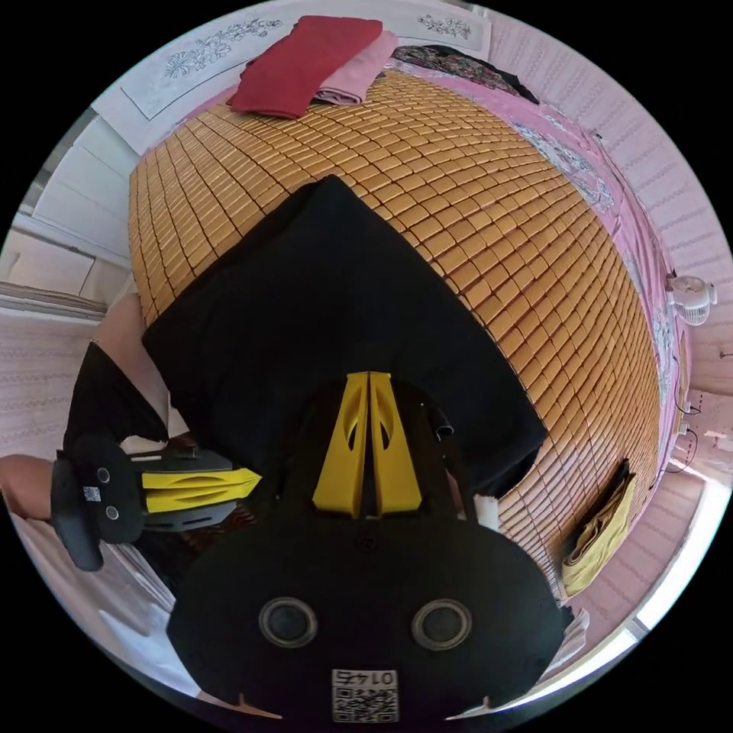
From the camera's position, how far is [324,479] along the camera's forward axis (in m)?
0.065

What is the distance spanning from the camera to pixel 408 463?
70 millimetres

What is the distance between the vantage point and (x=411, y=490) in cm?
6.1

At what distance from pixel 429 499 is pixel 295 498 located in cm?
4.2

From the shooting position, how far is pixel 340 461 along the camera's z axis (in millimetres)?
71

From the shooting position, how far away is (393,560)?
0.039m

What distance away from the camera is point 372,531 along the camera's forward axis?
4.6 cm

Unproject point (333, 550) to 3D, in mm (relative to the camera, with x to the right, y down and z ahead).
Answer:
(-9, 43, 42)

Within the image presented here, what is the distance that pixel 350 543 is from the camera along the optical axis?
43 mm

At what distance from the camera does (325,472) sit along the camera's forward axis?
0.067 metres

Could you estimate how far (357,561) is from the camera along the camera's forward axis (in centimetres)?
3.9

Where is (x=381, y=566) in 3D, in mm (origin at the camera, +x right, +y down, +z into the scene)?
(3, 45, 38)

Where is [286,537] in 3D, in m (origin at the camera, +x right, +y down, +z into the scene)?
(-0.021, 0.042, 0.044)
